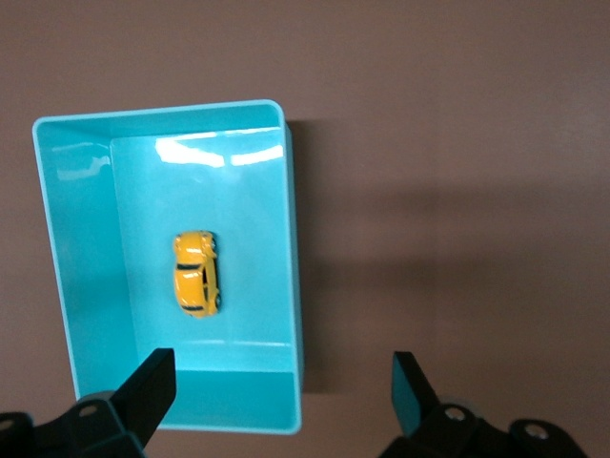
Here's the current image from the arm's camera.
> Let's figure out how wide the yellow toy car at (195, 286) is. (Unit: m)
Somewhere near 0.046 metres.
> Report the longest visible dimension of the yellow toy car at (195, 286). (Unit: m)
Estimated 0.100 metres.
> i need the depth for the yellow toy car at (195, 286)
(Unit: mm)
Close to 412 millimetres.
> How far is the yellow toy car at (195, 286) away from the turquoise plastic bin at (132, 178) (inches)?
It's about 6.1 inches.
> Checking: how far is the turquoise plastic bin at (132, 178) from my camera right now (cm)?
44.4 centimetres from the camera.
